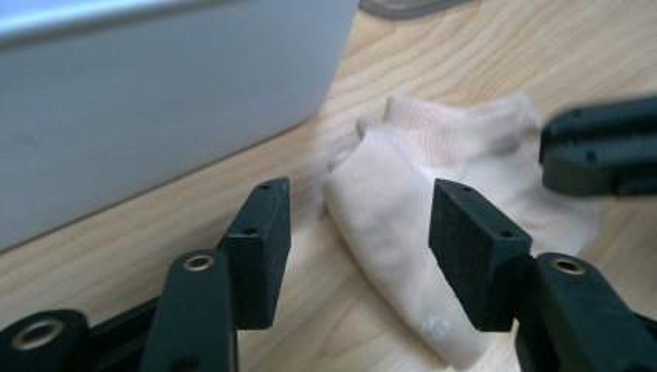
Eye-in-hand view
<question>The sock seen at (392, 197): more than 0.2 m from the lens or not? Yes or no?</question>
<answer>no</answer>
<question>how far away is the point at (231, 161) from the camera in this shot
Report lengths in m.</question>
<answer>0.143</answer>
<question>Who is nearer to the camera, the point at (577, 120) or the point at (416, 135)?</question>
<answer>point at (577, 120)</answer>
<question>Is the point at (567, 168) further away from the camera than the point at (257, 323)? Yes or no?</question>
<answer>yes</answer>
<question>How far is the point at (208, 208) from where the picture was taken (m)?</question>
<answer>0.131</answer>
<question>Determine whether the point at (462, 335) is positioned at a distance of less than 0.14 m from the camera. Yes or no?</question>
<answer>yes</answer>
<question>Estimate the distance that separates the sock seen at (392, 197) and the point at (462, 335). Report lengths in m.</question>
<answer>0.049</answer>
<question>How far is the point at (208, 208) located from the point at (231, 161) (m)?</question>
<answer>0.023</answer>
